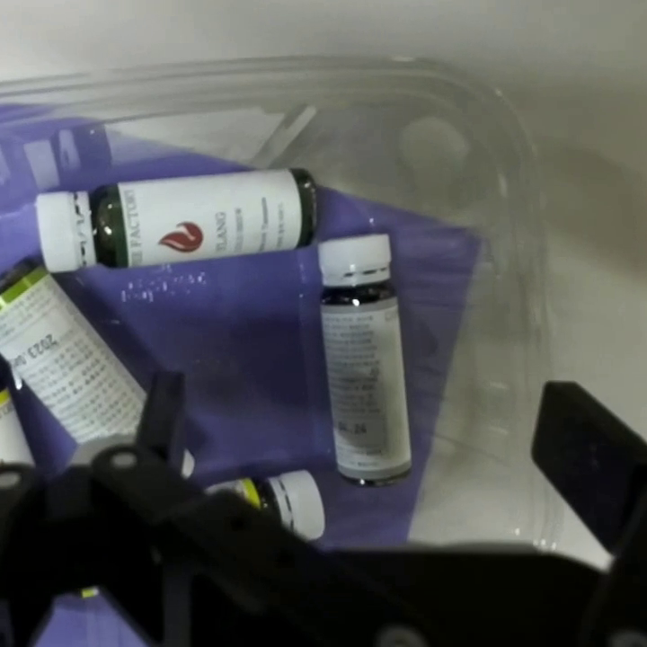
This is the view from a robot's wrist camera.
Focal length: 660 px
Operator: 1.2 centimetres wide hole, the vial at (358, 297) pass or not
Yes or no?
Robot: No.
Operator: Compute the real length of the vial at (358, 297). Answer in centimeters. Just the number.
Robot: 7.9
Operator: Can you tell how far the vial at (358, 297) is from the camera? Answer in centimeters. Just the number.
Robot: 20.6
